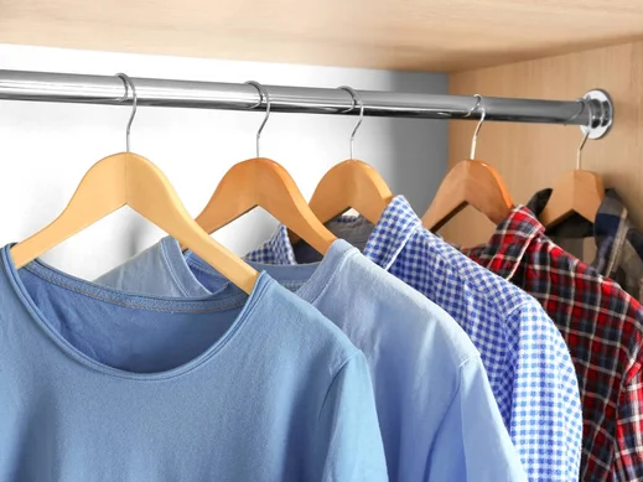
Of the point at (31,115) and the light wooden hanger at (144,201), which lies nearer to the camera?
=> light wooden hanger at (144,201)
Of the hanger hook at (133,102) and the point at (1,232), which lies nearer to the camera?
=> hanger hook at (133,102)
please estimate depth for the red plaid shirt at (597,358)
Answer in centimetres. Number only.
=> 191
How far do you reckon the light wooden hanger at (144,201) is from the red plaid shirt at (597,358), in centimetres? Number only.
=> 62
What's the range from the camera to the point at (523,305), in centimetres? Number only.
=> 175
